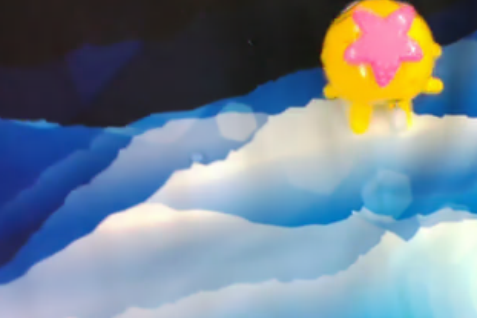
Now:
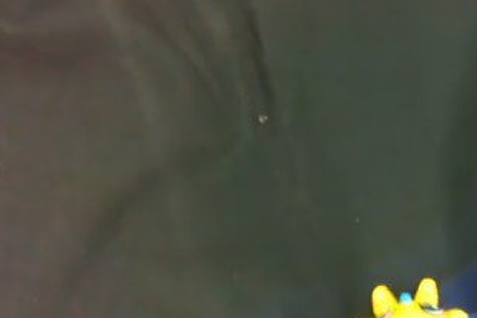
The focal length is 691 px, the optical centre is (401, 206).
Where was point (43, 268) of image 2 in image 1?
out of view
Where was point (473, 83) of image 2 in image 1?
out of view
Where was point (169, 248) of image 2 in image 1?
out of view
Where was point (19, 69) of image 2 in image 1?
out of view
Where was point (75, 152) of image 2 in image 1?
out of view
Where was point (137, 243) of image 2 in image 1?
out of view
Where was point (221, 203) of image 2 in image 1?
out of view
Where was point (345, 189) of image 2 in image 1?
out of view
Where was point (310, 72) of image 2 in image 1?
out of view
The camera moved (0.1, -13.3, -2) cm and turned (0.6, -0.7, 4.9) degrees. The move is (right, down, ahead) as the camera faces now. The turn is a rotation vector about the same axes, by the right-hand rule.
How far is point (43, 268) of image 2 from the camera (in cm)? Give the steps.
Same point in image 1: out of view, so can't triangulate
Estimated depth ~ 33.6 cm
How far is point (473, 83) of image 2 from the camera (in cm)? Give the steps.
Same point in image 1: out of view, so can't triangulate
Estimated depth ~ 34.6 cm
